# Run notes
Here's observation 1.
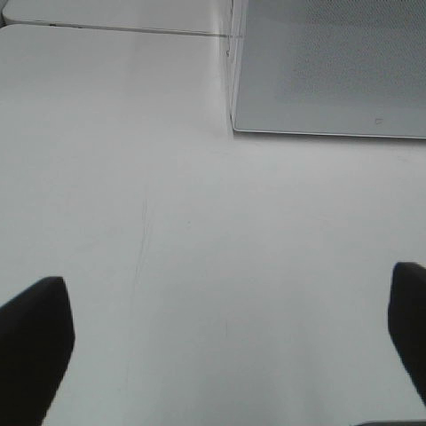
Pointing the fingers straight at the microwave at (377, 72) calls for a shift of 158mm right and 27mm up.
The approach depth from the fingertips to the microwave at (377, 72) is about 376mm.
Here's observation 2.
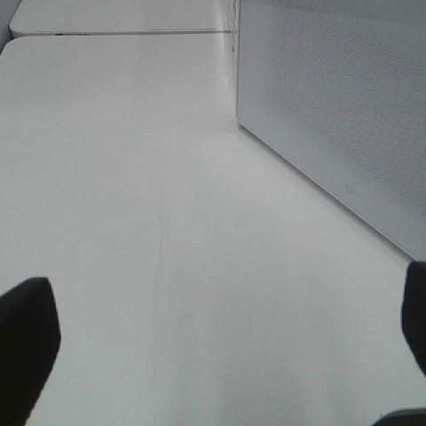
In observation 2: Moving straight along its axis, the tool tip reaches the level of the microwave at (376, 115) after 260mm.
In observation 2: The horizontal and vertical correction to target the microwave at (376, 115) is 123mm right and 4mm up.
